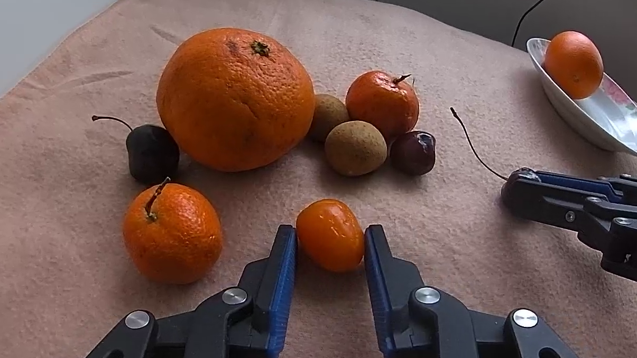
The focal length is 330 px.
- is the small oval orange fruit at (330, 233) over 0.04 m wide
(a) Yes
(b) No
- b
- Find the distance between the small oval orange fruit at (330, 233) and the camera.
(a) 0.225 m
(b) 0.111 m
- b
